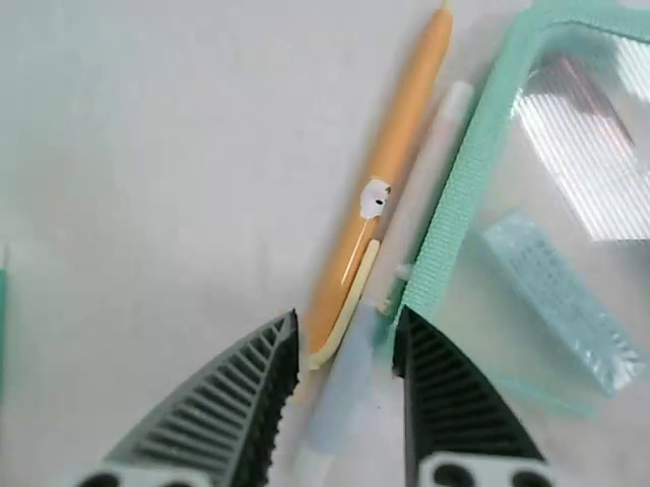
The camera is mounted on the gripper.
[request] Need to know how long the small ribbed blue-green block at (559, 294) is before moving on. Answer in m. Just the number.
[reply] 0.067
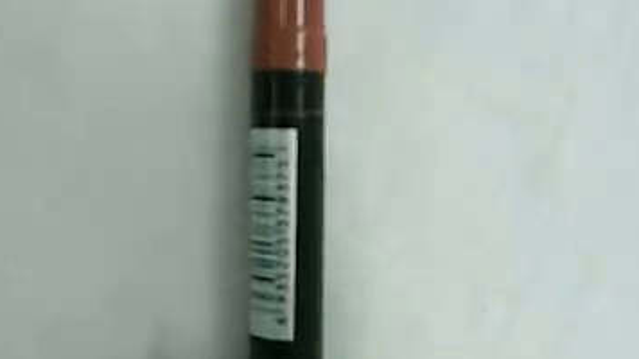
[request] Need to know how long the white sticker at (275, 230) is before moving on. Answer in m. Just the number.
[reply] 0.033
